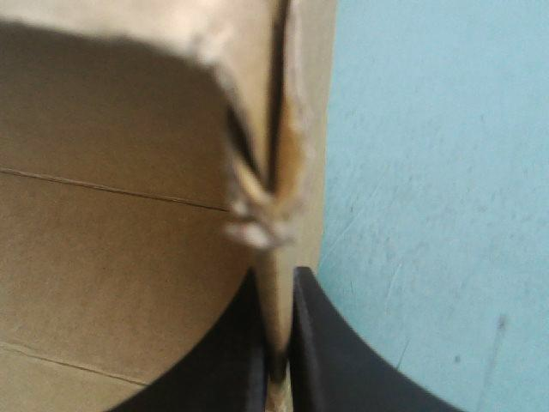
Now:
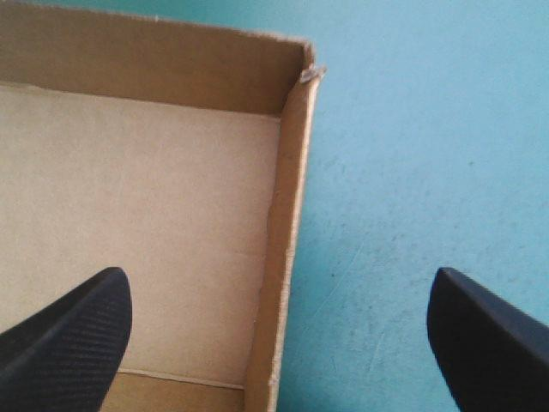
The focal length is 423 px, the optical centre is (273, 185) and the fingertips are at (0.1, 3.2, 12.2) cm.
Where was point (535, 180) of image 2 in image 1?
[541, 132]
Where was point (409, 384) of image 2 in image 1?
[427, 311]
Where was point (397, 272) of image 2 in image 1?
[414, 208]
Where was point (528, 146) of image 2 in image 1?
[533, 104]
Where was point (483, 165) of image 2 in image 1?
[493, 118]
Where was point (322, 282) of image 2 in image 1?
[341, 215]
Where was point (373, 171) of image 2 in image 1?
[391, 120]
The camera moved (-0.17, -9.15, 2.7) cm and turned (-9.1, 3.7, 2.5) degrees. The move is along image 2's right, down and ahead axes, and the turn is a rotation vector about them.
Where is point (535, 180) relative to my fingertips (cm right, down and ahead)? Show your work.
Match in image 1: (541, 132)
Lens distortion: small
Without the rotation = (541, 132) rotated by (9.1, -3.7, -2.5) degrees = (509, 54)
Parallax in y = 54 - 180 = -126 px
Pixels from centre = 54 - 185 = -131 px
Depth = (focal length × move down - pixels from centre × move ahead) / parallax = (423 × (-9.15) - (-131) × 2.7) / (-126) = (-3870.45 - (-353.7)) / (-126) = -3516.75 / (-126) = 27.9 cm
Right of the camera ≈ 17.1 cm
Down from the camera ≈ -0.3 cm
From the fingertips = (right, down, depth) - fingertips = (17.1, -0.3, 27.9) - (0.1, 3.2, 12.2) = (17.0, -3.5, 15.7) cm
Is that point where the fingertips would close? no
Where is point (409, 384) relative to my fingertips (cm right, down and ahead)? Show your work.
Match in image 1: (427, 311)
Lens distortion: small
Without the rotation = (427, 311) rotated by (9.1, -3.7, -2.5) degrees = (396, 233)
Parallax in y = 233 - 384 = -151 px
Pixels from centre = 233 - 185 = 48 px
Depth = (focal length × move down - pixels from centre × move ahead) / parallax = (423 × (-9.15) - 48 × 2.7) / (-151) = (-3870.45 - 129.6) / (-151) = -4000.05 / (-151) = 26.5 cm
Right of the camera ≈ 8.4 cm
Down from the camera ≈ 12.3 cm
From the fingertips = (right, down, depth) - fingertips = (8.4, 12.3, 26.5) - (0.1, 3.2, 12.2) = (8.3, 9.1, 14.3) cm
Is that point where the fingertips would close? no
